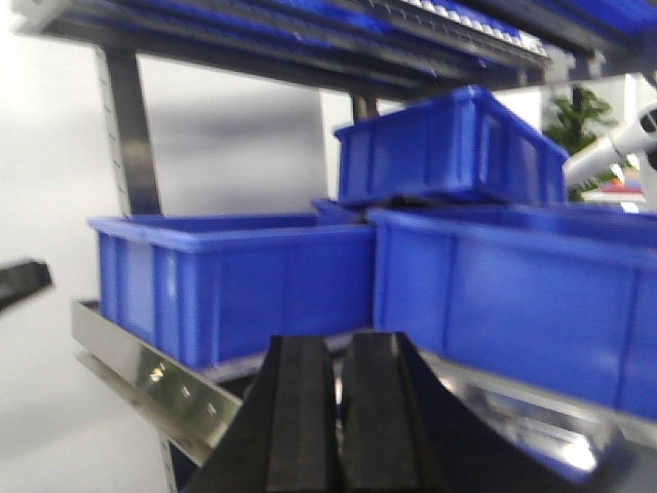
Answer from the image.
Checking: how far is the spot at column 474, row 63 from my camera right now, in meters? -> About 1.205 meters.
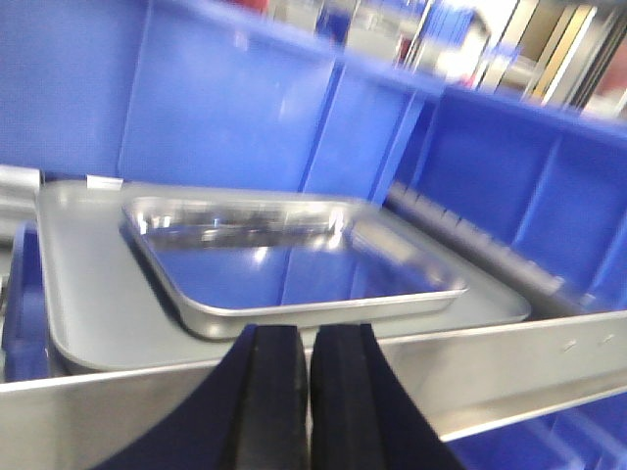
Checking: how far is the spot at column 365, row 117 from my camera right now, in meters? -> About 0.542 meters.
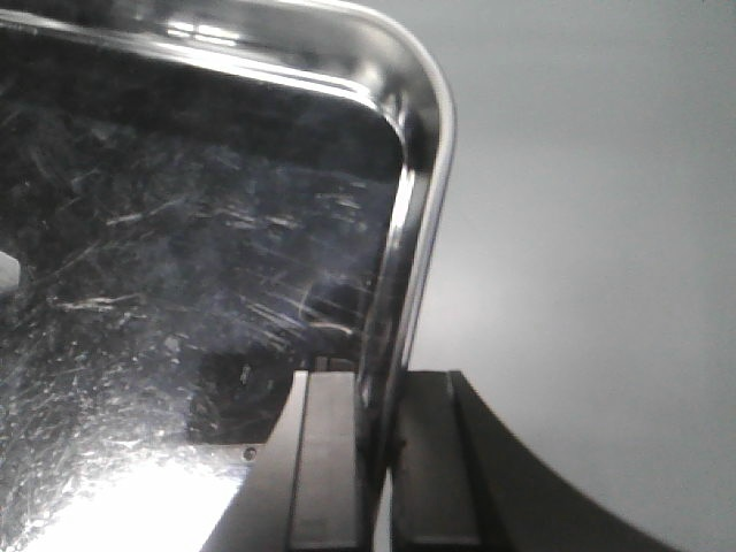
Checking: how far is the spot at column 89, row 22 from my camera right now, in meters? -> About 0.172 meters.
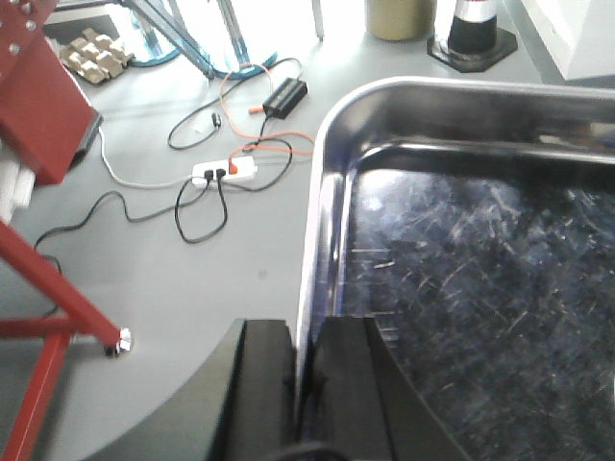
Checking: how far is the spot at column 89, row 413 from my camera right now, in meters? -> About 1.112 meters.
